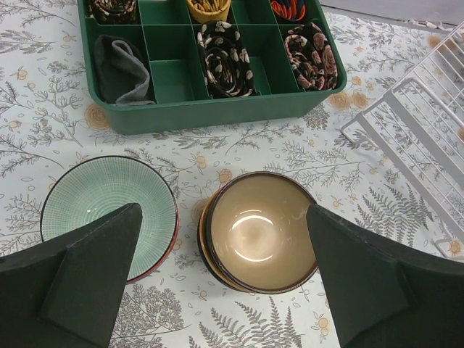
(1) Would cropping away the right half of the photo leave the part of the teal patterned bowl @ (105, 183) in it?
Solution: yes
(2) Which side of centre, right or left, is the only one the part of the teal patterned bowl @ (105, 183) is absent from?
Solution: right
